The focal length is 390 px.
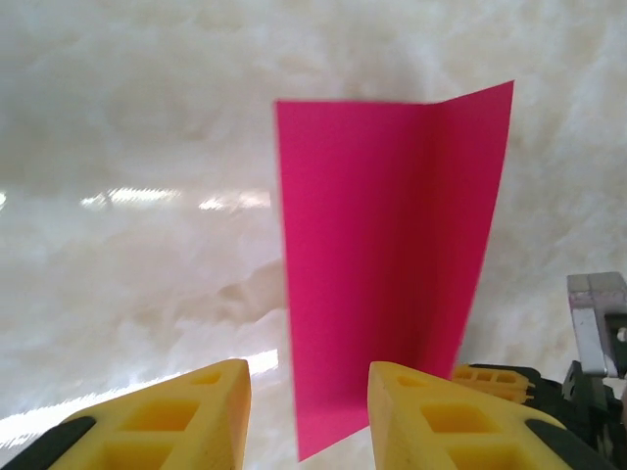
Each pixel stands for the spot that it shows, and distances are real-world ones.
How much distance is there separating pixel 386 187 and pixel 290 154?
64mm

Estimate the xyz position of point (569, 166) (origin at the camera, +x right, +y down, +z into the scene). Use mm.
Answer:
(224, -61, 326)

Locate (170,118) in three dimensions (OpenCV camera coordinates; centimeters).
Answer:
(-5.3, -4.7, 15.0)

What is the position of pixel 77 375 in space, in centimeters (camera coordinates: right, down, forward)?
(-8.8, 5.3, 14.6)

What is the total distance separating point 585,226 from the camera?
360 mm

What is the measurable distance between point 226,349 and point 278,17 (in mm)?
150

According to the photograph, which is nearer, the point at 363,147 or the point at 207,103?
the point at 207,103

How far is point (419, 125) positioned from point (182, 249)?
0.488 feet

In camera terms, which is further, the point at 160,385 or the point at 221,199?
the point at 221,199

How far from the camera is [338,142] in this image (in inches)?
7.60

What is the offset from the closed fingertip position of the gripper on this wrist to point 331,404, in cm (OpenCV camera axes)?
(1.3, 6.0, 12.4)

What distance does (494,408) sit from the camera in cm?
6.7

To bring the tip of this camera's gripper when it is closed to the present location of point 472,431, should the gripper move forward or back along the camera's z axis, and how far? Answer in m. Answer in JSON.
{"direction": "back", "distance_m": 0.023}

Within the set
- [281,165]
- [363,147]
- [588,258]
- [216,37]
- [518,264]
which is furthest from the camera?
[588,258]

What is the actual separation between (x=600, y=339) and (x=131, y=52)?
0.696 feet

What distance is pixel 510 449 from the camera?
58 millimetres

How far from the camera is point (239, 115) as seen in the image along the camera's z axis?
0.164 m

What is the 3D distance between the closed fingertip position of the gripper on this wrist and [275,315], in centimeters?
9.7

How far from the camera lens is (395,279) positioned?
230 mm

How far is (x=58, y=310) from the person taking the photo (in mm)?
139

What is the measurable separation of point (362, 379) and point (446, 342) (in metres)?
0.061

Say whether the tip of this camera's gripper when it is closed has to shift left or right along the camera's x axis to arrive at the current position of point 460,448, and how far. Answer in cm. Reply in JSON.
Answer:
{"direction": "right", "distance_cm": 2.2}

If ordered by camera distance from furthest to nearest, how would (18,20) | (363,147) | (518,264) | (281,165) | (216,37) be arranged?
1. (518,264)
2. (363,147)
3. (281,165)
4. (216,37)
5. (18,20)

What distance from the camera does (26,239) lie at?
0.429 feet

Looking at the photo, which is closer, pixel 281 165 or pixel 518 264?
pixel 281 165

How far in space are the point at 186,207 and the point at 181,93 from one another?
45mm

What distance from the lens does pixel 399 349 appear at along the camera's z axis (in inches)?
9.47
